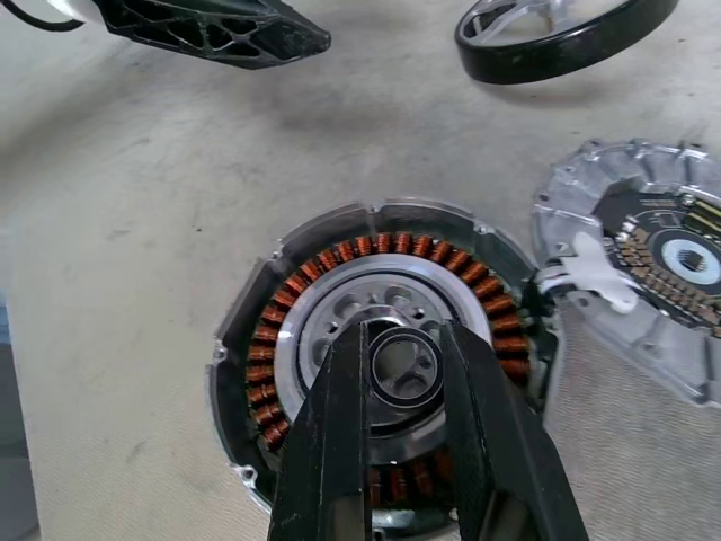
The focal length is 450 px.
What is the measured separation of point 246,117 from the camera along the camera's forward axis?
22.2 centimetres

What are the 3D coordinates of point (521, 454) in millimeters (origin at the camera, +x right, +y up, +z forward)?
(24, -27, 64)

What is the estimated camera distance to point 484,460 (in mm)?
63

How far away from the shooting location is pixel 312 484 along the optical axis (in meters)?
0.061

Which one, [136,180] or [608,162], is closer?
[608,162]

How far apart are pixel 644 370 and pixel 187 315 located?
0.473ft

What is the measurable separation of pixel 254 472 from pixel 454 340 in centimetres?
5.8

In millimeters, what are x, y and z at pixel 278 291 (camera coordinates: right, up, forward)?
(-23, -7, 137)

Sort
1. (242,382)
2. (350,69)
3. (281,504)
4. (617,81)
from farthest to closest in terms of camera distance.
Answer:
1. (350,69)
2. (617,81)
3. (242,382)
4. (281,504)

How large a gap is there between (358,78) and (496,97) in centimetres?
6.8

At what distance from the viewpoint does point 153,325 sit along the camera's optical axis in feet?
0.547

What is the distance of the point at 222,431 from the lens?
11.0 centimetres

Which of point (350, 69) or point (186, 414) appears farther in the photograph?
point (350, 69)

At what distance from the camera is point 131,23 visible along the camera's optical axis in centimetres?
15.3

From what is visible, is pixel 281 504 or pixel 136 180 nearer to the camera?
pixel 281 504

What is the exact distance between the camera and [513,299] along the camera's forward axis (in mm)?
119

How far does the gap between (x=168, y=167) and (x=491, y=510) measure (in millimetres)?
207

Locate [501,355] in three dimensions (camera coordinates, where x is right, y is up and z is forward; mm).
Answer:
(38, -22, 114)

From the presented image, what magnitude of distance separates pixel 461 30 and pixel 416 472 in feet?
0.590

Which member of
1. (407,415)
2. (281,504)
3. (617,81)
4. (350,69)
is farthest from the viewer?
(350,69)

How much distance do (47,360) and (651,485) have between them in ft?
0.659

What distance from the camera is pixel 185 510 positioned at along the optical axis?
0.420 feet

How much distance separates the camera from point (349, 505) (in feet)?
0.192
